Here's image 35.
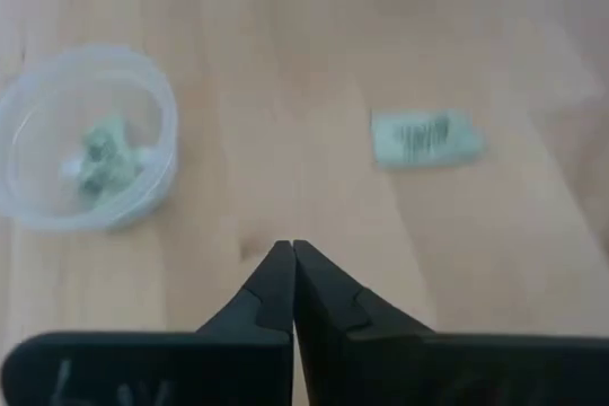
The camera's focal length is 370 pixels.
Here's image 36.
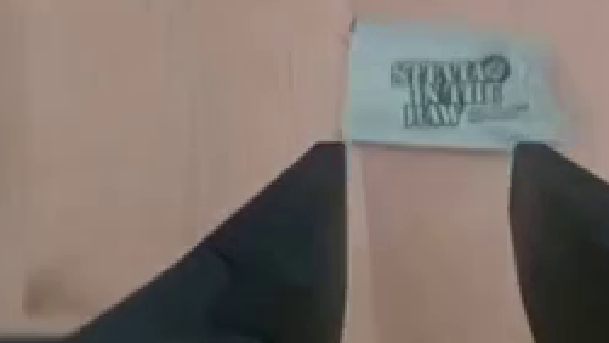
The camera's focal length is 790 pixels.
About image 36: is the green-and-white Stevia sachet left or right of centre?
right
